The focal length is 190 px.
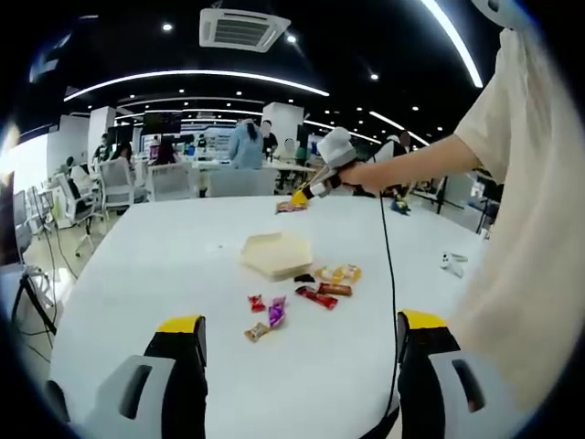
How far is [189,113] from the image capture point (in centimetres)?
499.1

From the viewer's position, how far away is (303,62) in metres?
2.803

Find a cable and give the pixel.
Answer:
(390,265)

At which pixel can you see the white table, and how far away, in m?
[155,265], 0.421 m

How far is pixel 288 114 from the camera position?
513.4cm

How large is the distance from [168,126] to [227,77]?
8.794 ft

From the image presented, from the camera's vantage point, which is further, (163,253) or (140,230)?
(140,230)

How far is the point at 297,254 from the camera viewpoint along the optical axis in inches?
22.83

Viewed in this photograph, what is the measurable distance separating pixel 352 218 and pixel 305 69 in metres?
3.831

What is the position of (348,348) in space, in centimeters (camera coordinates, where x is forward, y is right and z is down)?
(29.6, 9.4, 22.6)

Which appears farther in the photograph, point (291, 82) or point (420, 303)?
point (291, 82)

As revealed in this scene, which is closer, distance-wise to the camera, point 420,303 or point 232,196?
point 420,303

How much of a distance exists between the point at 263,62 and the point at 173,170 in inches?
119.57

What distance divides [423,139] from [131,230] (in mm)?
7147

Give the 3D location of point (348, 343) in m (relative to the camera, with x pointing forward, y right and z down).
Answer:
(0.308, 0.096, 0.222)

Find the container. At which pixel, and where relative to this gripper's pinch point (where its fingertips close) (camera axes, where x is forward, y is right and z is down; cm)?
[277, 253], offset (45.1, -5.8, 3.3)

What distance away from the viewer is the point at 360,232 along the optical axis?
0.837m

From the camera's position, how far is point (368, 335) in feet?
1.070

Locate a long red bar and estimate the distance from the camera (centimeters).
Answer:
(317,295), 41.9 centimeters

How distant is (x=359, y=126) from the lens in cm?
533.2

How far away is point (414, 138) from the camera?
494.5 cm

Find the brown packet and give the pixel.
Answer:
(291, 207)
